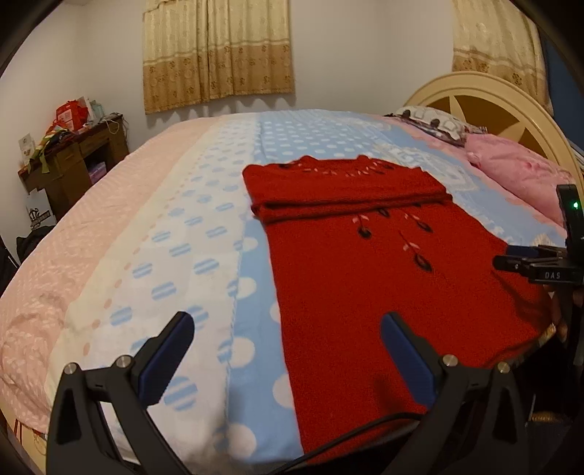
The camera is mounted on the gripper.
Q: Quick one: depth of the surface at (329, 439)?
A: About 9.6 centimeters
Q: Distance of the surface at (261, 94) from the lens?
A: About 179.3 centimeters
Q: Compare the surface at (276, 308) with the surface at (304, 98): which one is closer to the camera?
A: The surface at (276, 308)
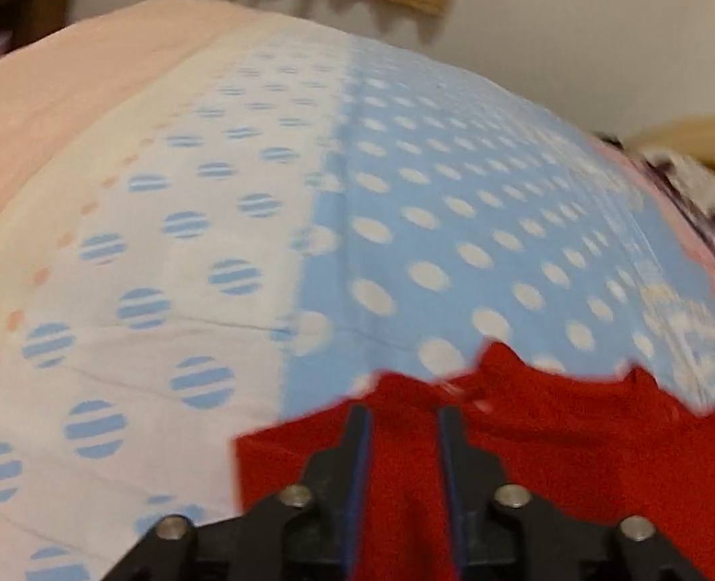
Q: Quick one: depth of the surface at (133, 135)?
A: About 30.5 centimeters
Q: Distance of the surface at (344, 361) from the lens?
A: About 21.7 centimeters
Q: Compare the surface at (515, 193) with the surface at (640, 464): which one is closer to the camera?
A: The surface at (640, 464)
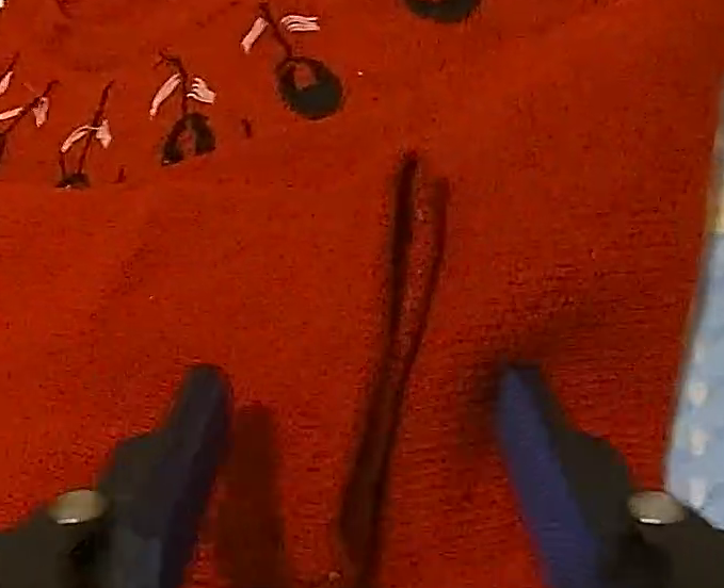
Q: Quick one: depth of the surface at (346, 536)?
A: About 12.4 centimeters
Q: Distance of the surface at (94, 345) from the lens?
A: About 15.8 centimeters
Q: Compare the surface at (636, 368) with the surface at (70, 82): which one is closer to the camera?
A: The surface at (636, 368)
